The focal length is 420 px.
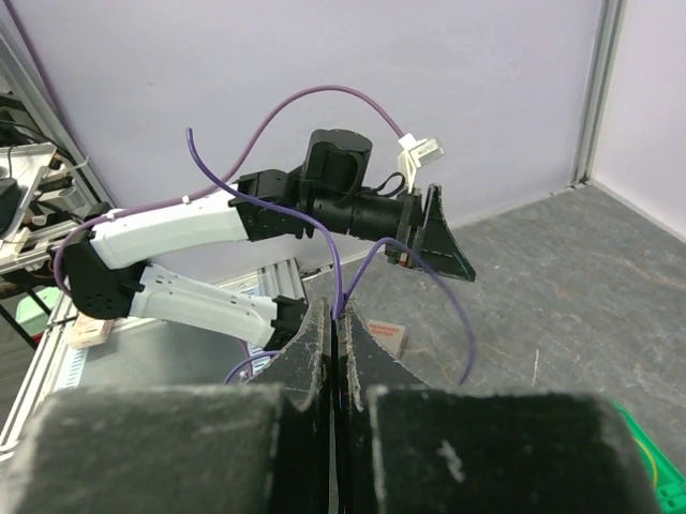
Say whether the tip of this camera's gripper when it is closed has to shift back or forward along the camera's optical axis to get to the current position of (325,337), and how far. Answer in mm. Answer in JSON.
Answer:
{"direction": "back", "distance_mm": 36}

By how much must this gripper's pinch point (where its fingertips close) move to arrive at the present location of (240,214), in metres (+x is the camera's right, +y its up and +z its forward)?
(-0.113, 0.067, 0.331)

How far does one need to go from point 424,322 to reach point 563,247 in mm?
327

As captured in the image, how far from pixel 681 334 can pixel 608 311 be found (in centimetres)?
9.9

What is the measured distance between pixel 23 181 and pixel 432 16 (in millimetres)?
730

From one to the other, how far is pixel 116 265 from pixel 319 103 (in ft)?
1.522

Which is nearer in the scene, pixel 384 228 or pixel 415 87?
pixel 384 228

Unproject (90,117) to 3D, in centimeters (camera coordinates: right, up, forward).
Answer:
(-41.9, 23.5, 69.4)

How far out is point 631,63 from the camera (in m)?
0.802

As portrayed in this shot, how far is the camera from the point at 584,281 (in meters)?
0.750

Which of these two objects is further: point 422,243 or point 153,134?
point 153,134

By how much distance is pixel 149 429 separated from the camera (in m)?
0.032

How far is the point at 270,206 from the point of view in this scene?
1.536 ft

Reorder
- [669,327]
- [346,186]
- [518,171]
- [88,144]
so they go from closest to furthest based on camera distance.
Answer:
1. [346,186]
2. [669,327]
3. [88,144]
4. [518,171]

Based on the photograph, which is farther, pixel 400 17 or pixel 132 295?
pixel 400 17

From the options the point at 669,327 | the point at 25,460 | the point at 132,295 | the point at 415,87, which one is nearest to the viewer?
the point at 25,460

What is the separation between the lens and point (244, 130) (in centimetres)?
77.2

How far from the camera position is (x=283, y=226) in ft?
1.603

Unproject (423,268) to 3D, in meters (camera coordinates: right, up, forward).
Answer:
(0.095, -0.012, 0.480)

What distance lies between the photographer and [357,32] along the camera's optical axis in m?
0.719

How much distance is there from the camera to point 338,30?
710mm

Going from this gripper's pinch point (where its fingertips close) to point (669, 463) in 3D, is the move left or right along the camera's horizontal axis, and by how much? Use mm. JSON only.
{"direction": "right", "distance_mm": 26}

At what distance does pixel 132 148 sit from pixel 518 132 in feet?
2.582

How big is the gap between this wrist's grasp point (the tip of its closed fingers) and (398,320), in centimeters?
63.8

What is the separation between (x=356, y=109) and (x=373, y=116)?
0.039 meters

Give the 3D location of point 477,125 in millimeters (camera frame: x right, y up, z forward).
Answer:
(289, 280, 885)

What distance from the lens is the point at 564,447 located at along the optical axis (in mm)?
31
